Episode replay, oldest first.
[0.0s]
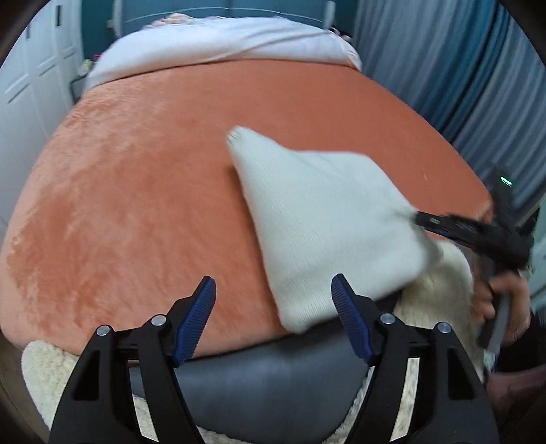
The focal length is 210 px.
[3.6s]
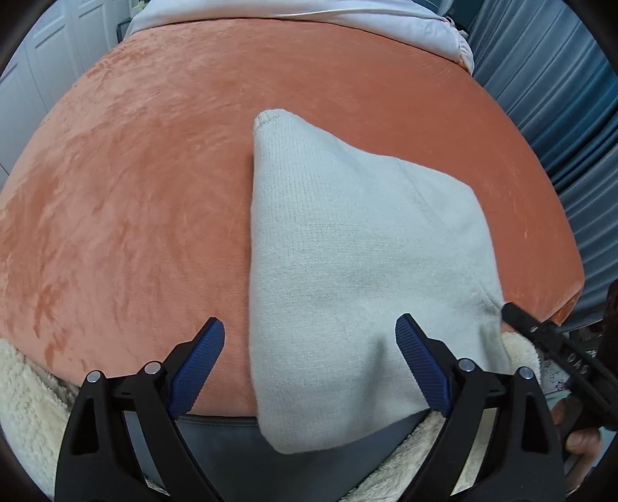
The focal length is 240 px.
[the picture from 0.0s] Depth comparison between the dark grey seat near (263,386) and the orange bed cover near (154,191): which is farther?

the orange bed cover

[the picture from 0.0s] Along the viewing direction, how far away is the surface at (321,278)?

0.211m

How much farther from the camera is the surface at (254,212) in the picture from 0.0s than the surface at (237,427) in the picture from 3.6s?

0.102m

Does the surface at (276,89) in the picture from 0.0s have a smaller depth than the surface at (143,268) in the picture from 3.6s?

no

